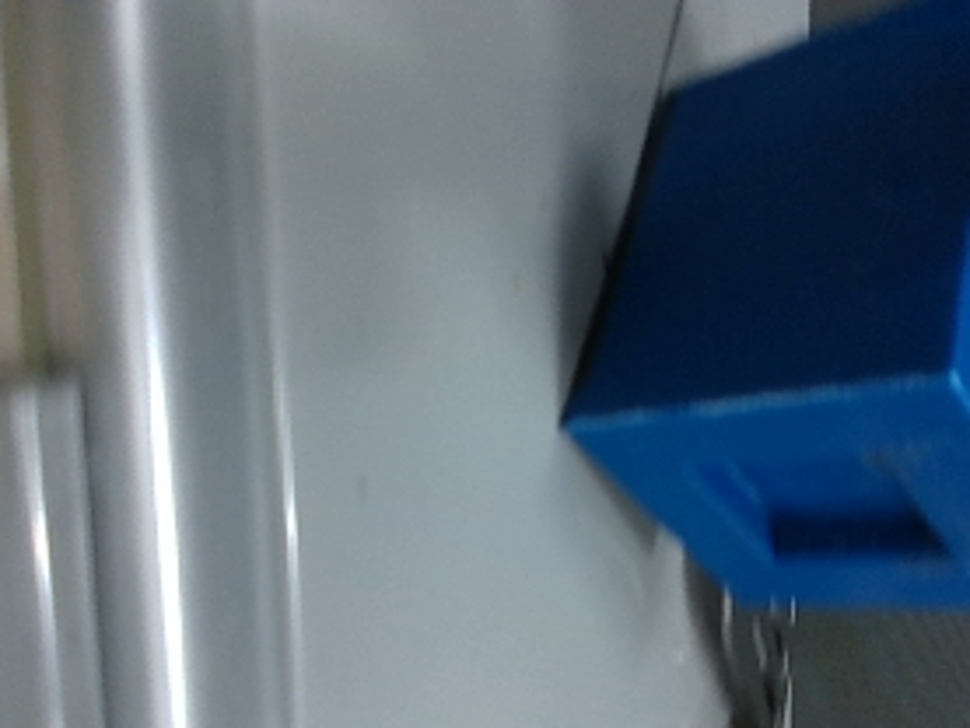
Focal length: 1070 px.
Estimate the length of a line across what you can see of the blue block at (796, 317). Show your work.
Actual size ≈ 6.2 cm
Endpoints: (796, 47), (796, 596)
Size in the image = 596 - 47 = 549 px
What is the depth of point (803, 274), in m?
0.101
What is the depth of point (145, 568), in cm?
6.4
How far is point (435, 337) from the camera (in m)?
0.089
